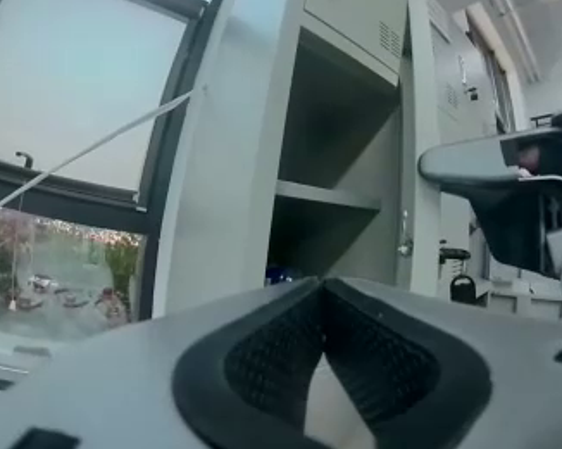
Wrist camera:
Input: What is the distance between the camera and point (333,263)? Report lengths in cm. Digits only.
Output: 57.3
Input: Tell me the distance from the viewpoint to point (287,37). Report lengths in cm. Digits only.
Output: 27.6
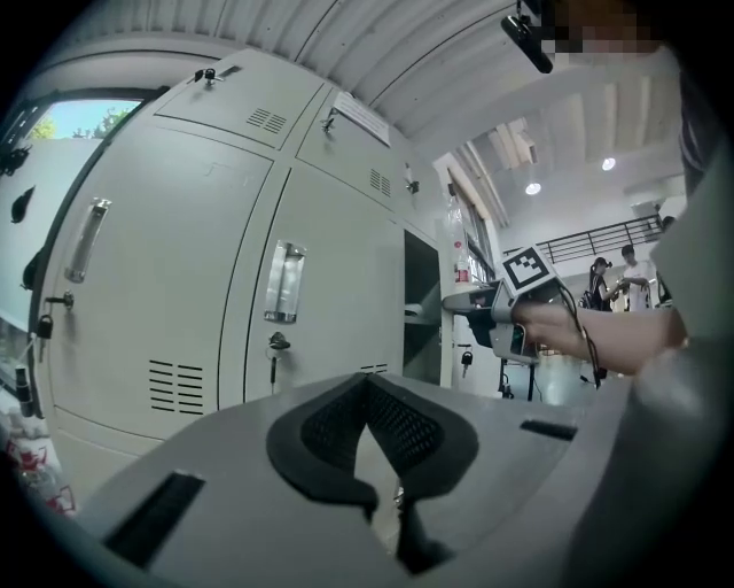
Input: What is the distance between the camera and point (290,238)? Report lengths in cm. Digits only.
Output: 23.9
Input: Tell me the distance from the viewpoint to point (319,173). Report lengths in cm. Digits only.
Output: 28.6
